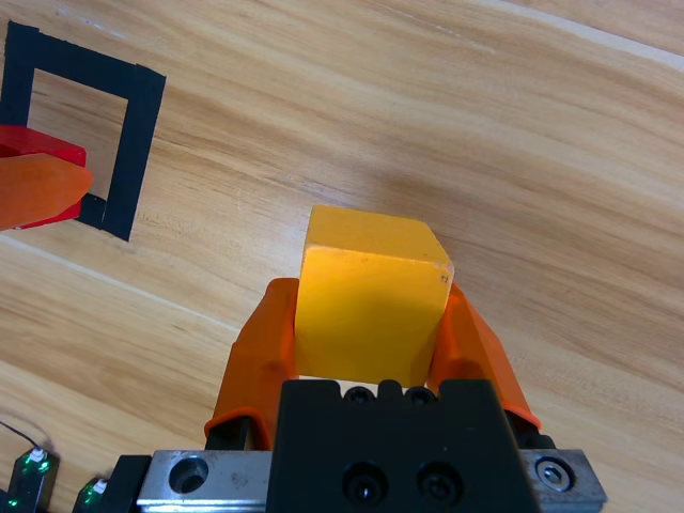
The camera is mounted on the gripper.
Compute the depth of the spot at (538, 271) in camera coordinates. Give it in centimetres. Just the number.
23.0
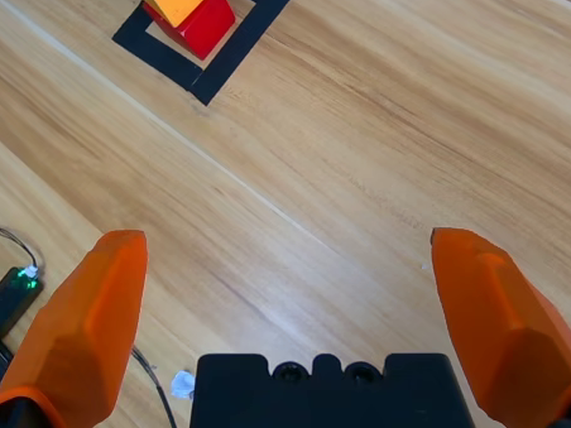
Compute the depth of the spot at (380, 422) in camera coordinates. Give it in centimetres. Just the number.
7.3
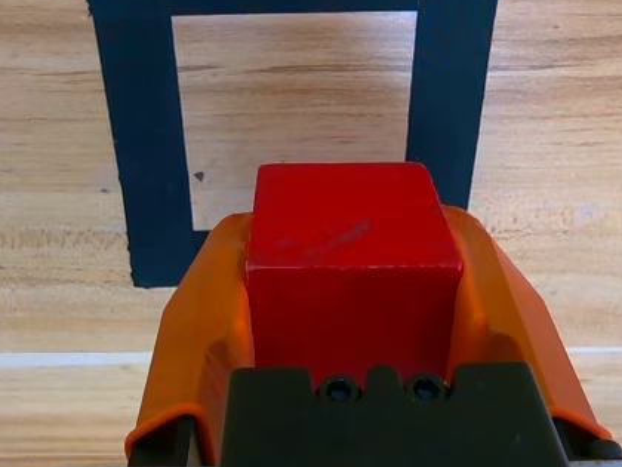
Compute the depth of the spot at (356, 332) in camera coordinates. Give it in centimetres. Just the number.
11.6
